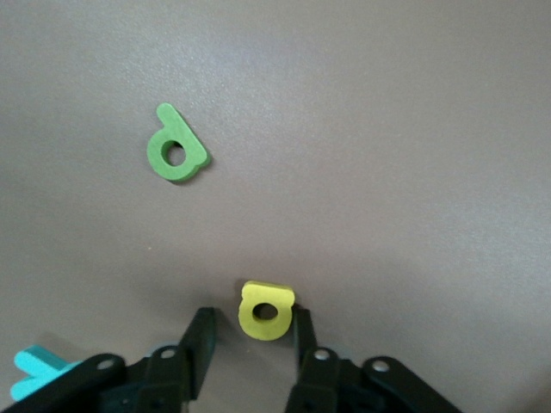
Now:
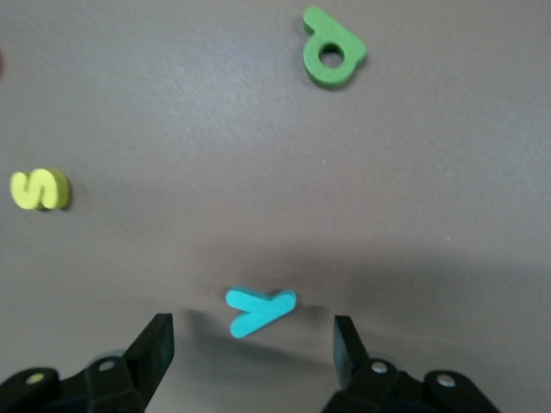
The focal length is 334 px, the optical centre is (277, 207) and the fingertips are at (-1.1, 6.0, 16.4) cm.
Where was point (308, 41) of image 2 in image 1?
[155, 135]
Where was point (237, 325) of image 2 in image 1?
[17, 388]
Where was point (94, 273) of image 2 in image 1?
out of view
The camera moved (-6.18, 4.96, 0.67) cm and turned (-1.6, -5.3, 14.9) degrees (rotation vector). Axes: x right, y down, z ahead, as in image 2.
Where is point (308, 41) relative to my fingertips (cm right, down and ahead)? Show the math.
Same point in image 1: (155, 135)
Lens distortion: small
Corrected for the turn = (155, 135) rotated by (1.6, 5.3, -14.9) degrees = (173, 157)
Disparity in x = 173 - 308 = -135 px
Pixels from centre = 173 - 277 = -104 px
Depth = (focal length × move right - pixels from centre × move ahead) / disparity = (334 × (-6.18) - (-104) × 0.67) / (-135) = (-2064.12 - (-69.68)) / (-135) = -1994.44 / (-135) = 14.8 cm
Right of the camera = (x - centre x) × depth / focal length = (308 - 277) × 14.8 / 334 = 1.4 cm
Down from the camera = (y - centre y) × depth / focal length = (41 - 207) × 14.8 / 334 = -7.4 cm
From the fingertips = (right, down, depth) - fingertips = (1.4, -7.4, 14.8) - (-1.1, 6.0, 16.4) = (2.5, -13.4, -1.6) cm
Between the fingers? no
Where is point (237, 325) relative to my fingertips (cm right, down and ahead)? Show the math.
Same point in image 1: (17, 388)
Lens distortion: small
Corrected for the turn = (17, 388) rotated by (1.6, 5.3, -14.9) degrees = (115, 419)
Disparity in x = 115 - 237 = -122 px
Pixels from centre = 115 - 277 = -162 px
Depth = (focal length × move right - pixels from centre × move ahead) / disparity = (334 × (-6.18) - (-162) × 0.67) / (-122) = (-2064.12 - (-108.54)) / (-122) = -1955.58 / (-122) = 16.0 cm
Right of the camera = (x - centre x) × depth / focal length = (237 - 277) × 16.0 / 334 = -1.9 cm
Down from the camera = (y - centre y) × depth / focal length = (325 - 207) × 16.0 / 334 = 5.7 cm
From the fingertips = (right, down, depth) - fingertips = (-1.9, 5.7, 16.0) - (-1.1, 6.0, 16.4) = (-0.8, -0.3, -0.4) cm
Between the fingers? yes
